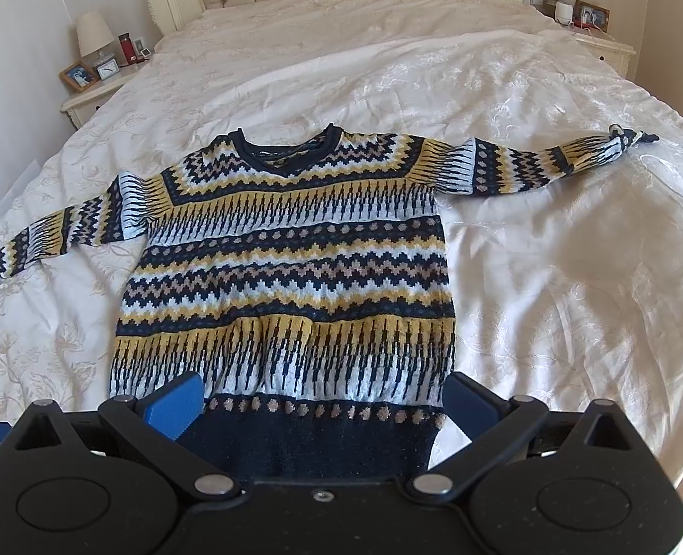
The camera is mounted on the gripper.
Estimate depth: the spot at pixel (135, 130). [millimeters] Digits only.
741
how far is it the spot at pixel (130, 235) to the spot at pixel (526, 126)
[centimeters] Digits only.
67.2
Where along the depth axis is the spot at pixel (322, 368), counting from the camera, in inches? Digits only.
13.4
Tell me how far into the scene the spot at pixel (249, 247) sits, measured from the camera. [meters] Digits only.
0.440
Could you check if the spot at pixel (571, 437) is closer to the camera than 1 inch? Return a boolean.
False
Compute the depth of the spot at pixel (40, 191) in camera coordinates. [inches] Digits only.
23.4
